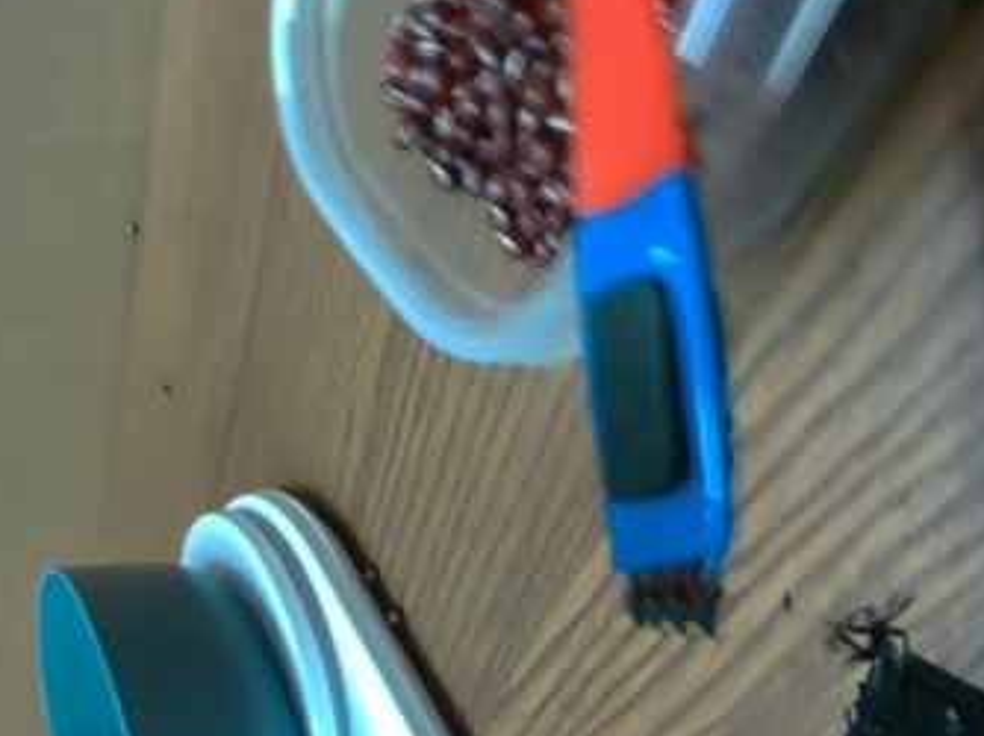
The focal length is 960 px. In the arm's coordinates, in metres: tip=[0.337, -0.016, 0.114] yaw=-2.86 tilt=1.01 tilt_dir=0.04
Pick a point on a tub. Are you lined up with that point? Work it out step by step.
Tub: pixel (331, 172)
Going straight down, the gripper lands at: (649, 604)
Offset right in the picture: about -0.110 m
Offset up in the picture: about 0.047 m
Picture right, in the arm's axes = (cos(yaw), sin(yaw)) = (cos(-2.86), sin(-2.86)) = (-0.961, -0.278)
Picture up, in the arm's axes = (-sin(yaw), cos(yaw)) = (0.278, -0.961)
Move = offset right * picture right + offset up * picture up = -0.110 * (-0.961, -0.278) + 0.047 * (0.278, -0.961) = (0.119, -0.015) m
Target = tip + move = (0.337, -0.016) + (0.119, -0.015) = (0.456, -0.031) m
Length of the move = sqrt(0.119^2 + (-0.015)^2) = 0.120 m
Lined up (within 0.02 m)? 0.120 >= 0.02, so no
